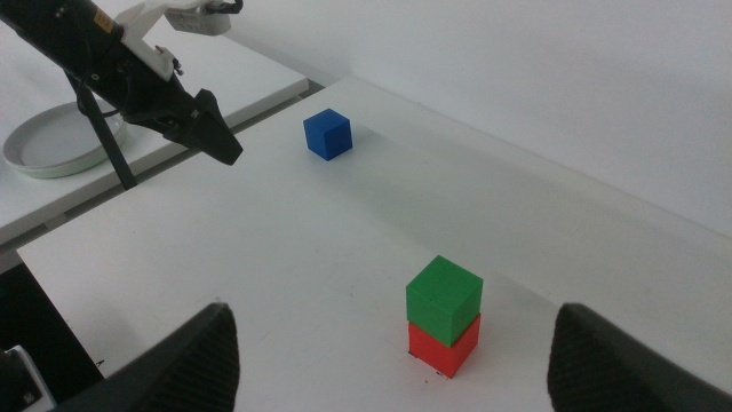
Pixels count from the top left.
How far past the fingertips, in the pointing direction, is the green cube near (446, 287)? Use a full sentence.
Along the tool axis, the green cube near (446, 287) sits beyond the tool tip by 305 millimetres.

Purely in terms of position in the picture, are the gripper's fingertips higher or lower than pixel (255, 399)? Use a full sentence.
In the picture, the gripper's fingertips appear higher than pixel (255, 399).

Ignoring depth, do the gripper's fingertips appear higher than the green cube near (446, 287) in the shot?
No.

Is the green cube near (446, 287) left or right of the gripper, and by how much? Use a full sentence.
The lateral offset of the green cube near (446, 287) from the gripper fingertips is 65 millimetres to the right.

